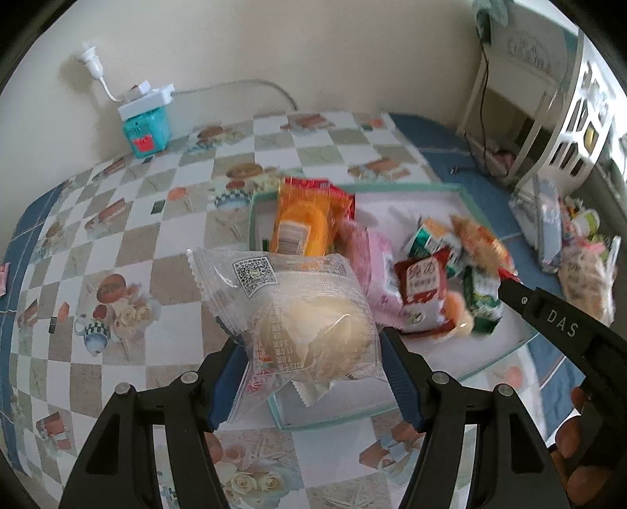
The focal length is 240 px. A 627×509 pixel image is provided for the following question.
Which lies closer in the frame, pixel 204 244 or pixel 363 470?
pixel 363 470

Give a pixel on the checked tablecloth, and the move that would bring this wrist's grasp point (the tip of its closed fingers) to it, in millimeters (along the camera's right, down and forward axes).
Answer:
[165,219], offset (-195, -100, 142)

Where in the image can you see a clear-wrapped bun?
[310, 329]

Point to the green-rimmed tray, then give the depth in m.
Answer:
(412, 187), 0.286 m

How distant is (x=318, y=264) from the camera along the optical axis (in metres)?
0.11

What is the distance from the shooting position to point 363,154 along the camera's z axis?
35.6 centimetres

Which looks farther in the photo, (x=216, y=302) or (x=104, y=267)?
(x=104, y=267)

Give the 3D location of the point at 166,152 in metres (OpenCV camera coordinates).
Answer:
(-0.283, -0.226, 0.363)

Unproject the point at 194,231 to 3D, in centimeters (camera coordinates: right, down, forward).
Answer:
(-14.2, -4.5, 26.3)

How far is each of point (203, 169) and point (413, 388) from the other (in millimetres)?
384

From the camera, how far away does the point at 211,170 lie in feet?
1.07

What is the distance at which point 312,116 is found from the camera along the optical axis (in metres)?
0.41

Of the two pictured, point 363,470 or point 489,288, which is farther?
point 489,288

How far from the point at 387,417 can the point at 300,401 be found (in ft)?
0.25

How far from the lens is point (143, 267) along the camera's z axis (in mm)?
235

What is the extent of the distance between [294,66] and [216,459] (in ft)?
1.97

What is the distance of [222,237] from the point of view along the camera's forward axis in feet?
0.85

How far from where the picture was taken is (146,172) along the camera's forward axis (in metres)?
0.33

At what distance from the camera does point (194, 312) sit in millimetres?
213

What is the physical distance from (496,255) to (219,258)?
238 mm
